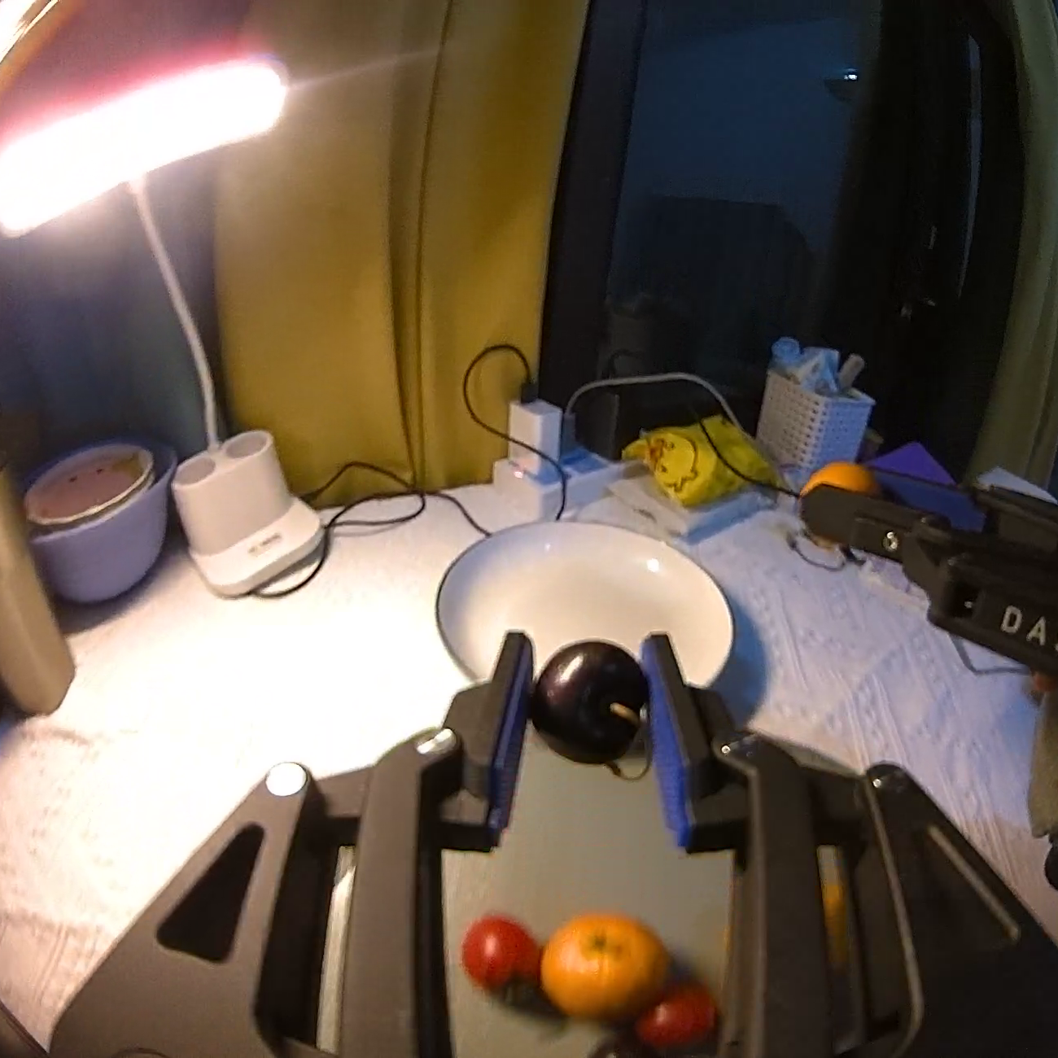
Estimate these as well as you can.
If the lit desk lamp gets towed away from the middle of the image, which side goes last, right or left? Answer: Right.
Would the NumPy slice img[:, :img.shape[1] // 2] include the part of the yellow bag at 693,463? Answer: No.
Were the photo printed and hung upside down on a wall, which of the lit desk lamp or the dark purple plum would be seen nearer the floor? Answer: The lit desk lamp.
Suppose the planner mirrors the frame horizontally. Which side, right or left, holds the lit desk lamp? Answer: Right.
